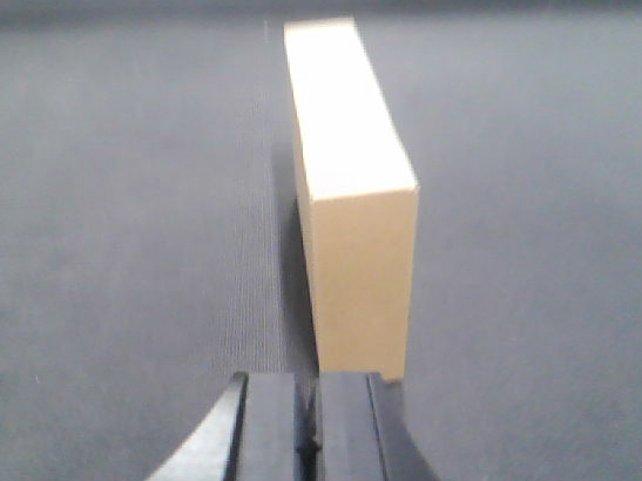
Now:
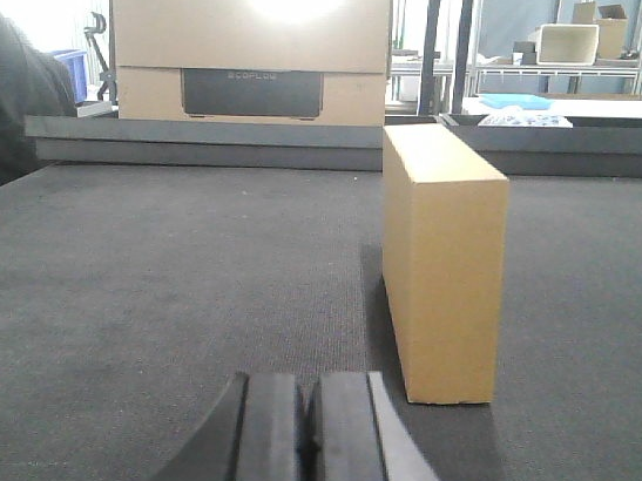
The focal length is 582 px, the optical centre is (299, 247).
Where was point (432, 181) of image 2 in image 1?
[333, 196]
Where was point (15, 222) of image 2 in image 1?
out of view
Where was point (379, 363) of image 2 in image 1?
[293, 333]
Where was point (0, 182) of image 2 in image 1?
out of view
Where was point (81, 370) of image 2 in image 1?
out of view
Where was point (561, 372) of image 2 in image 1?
[472, 323]
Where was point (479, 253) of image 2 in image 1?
[389, 260]
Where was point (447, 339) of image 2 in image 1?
[358, 335]
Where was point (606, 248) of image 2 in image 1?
[525, 127]
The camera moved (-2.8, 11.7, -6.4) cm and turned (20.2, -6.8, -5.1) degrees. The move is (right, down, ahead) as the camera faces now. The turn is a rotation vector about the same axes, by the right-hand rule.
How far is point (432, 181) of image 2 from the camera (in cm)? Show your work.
Match in image 1: (333, 196)
Lens distortion: small
Corrected for the turn = (333, 196) rotated by (-20.2, 6.8, 5.1) degrees = (401, 413)
Disparity in y = 413 - 181 = 232 px
Pixels from centre = 413 - 247 = 166 px
Depth = (focal length * move down - pixels from centre * move ahead) / disparity = (582 * 11.7 - 166 * (-6.4)) / 232 = (6809.4 - (-1062.4)) / 232 = 7871.8 / 232 = 33.9 cm
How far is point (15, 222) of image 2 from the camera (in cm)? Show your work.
Match in image 1: out of view, so can't triangulate
Estimated depth ~ 74.4 cm
